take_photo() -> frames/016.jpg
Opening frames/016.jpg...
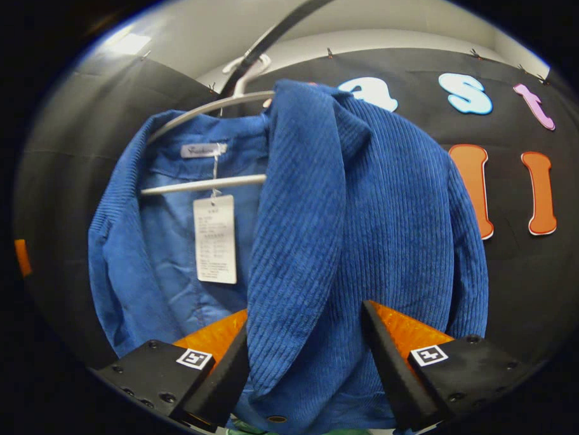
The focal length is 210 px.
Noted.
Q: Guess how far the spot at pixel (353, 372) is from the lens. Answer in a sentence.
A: The spot at pixel (353, 372) has a depth from the camera of 10.9 centimetres.
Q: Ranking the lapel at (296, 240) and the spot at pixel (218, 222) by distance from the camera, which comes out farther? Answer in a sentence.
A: Of the two, the lapel at (296, 240) and the spot at pixel (218, 222), the farther is the spot at pixel (218, 222).
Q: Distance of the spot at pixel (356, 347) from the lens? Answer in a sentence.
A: The camera depth at the spot at pixel (356, 347) is 11.4 centimetres.
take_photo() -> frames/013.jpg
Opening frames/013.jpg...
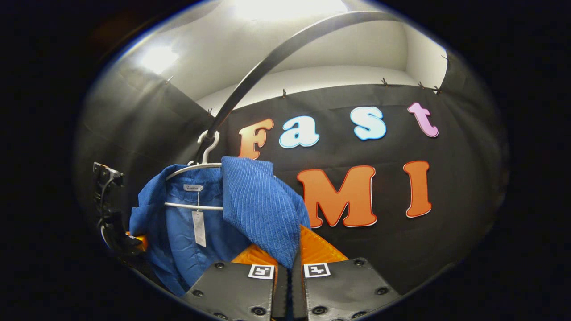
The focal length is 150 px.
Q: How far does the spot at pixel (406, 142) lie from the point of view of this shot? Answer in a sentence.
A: The camera sees the spot at pixel (406, 142) at a depth of 53.5 centimetres.
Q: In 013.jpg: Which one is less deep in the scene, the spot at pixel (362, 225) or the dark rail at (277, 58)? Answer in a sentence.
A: Weighing the spot at pixel (362, 225) against the dark rail at (277, 58) for camera distance, the nearer is the dark rail at (277, 58).
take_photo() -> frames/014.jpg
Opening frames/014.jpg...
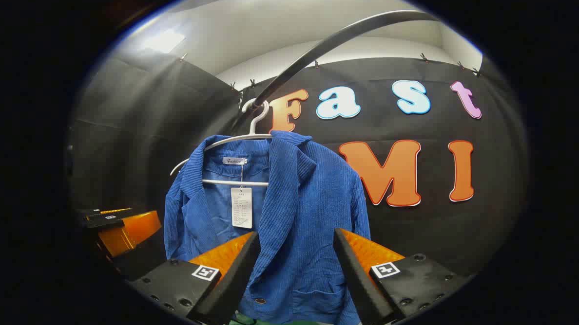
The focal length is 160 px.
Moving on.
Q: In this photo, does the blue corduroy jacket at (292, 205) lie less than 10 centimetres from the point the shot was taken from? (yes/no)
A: No.
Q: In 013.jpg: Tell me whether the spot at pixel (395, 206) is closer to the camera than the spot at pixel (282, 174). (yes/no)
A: Yes.
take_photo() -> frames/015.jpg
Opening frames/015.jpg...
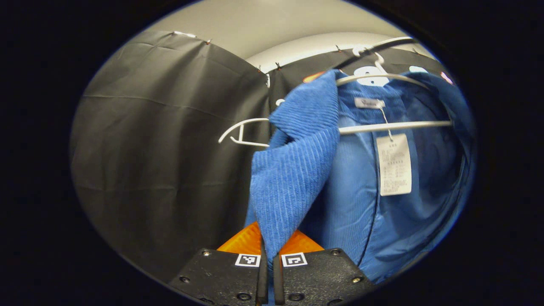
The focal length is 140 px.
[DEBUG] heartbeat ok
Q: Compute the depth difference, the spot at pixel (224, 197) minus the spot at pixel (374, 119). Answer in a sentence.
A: Subtracting the depth of the spot at pixel (374, 119) from that of the spot at pixel (224, 197) gives 48.0 centimetres.
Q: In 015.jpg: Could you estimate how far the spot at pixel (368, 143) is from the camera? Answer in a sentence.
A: The spot at pixel (368, 143) has a depth from the camera of 14.2 centimetres.
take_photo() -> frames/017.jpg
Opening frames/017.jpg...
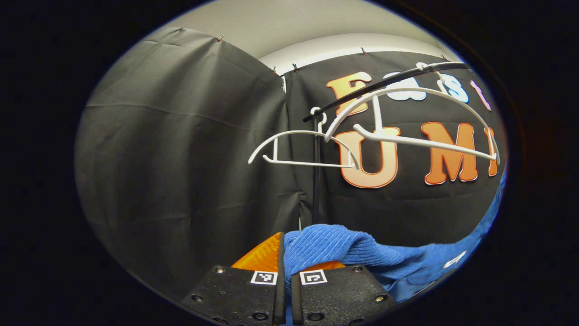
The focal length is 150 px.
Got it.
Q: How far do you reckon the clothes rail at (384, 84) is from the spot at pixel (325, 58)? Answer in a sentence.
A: As the crow flies, the clothes rail at (384, 84) to the spot at pixel (325, 58) is 89.5 centimetres.
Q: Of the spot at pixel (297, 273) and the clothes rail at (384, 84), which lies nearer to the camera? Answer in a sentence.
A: Of the spot at pixel (297, 273) and the clothes rail at (384, 84), nearest the camera position is the spot at pixel (297, 273).
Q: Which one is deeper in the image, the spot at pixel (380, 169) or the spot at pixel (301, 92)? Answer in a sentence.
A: Of the spot at pixel (301, 92) and the spot at pixel (380, 169), the more remote from the camera is the spot at pixel (301, 92).
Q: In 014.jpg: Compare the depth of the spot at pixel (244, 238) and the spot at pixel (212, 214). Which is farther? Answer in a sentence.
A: Of the spot at pixel (244, 238) and the spot at pixel (212, 214), the more remote from the camera is the spot at pixel (212, 214).
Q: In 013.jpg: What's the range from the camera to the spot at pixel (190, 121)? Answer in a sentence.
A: The depth of the spot at pixel (190, 121) is 97.4 centimetres.
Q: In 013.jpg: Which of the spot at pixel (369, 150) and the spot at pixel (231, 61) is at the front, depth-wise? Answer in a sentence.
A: Between the spot at pixel (369, 150) and the spot at pixel (231, 61), the lens is nearest to the spot at pixel (369, 150).
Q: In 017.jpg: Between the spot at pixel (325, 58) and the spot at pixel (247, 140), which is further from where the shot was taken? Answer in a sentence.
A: Between the spot at pixel (247, 140) and the spot at pixel (325, 58), the greater distance from the camera belongs to the spot at pixel (325, 58).
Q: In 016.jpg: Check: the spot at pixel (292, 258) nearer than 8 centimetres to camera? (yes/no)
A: No.
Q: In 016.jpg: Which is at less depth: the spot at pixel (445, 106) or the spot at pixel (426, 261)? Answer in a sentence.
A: The nearer to the camera, of the spot at pixel (445, 106) and the spot at pixel (426, 261), is the spot at pixel (426, 261).
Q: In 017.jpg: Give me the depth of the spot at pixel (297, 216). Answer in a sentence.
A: Along the camera's viewing axis, the spot at pixel (297, 216) is 86.0 centimetres out.
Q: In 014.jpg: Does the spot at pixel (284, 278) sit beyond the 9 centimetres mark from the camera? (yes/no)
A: Yes.
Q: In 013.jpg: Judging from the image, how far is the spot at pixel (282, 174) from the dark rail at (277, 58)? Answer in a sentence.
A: A straight line from the spot at pixel (282, 174) to the dark rail at (277, 58) would be 66.0 centimetres long.
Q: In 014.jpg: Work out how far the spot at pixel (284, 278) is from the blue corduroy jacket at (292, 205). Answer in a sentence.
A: From the spot at pixel (284, 278) to the blue corduroy jacket at (292, 205) it is 15.8 centimetres.
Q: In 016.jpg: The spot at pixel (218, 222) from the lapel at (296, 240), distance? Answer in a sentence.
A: distance from the spot at pixel (218, 222) to the lapel at (296, 240) is roughly 11.7 centimetres
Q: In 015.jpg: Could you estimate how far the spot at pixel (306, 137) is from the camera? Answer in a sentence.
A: Seen from the camera, the spot at pixel (306, 137) lies at a depth of 11.5 centimetres.
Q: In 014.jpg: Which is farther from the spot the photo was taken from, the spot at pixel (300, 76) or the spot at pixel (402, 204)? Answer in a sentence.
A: Comparing how far the spot at pixel (300, 76) and the spot at pixel (402, 204) are from the camera, the farther is the spot at pixel (300, 76).
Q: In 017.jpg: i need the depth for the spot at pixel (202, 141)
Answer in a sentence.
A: The camera is separated from the spot at pixel (202, 141) by 44.9 centimetres.
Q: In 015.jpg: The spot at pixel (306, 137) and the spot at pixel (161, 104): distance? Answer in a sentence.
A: The spot at pixel (161, 104) lies at a distance from the spot at pixel (306, 137) of about 60.5 centimetres.
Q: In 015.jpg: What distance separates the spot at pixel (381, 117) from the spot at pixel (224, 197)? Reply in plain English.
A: Straight-line distance, the spot at pixel (381, 117) to the spot at pixel (224, 197): 69.1 centimetres.
